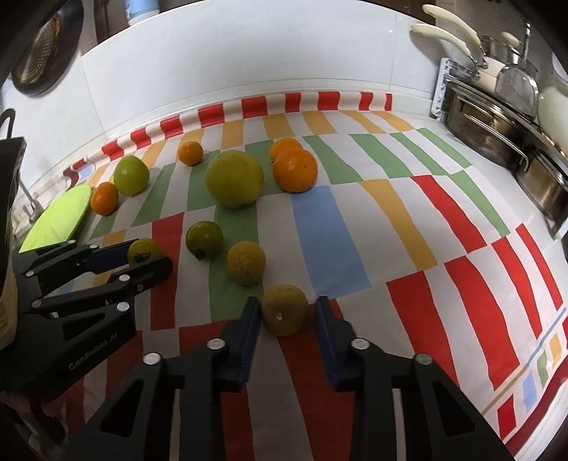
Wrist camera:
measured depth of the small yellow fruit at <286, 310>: 0.109 m.
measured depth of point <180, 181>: 0.225 m.
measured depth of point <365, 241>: 0.161 m.
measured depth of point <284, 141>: 0.210 m.
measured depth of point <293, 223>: 0.175 m.
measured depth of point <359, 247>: 0.158 m.
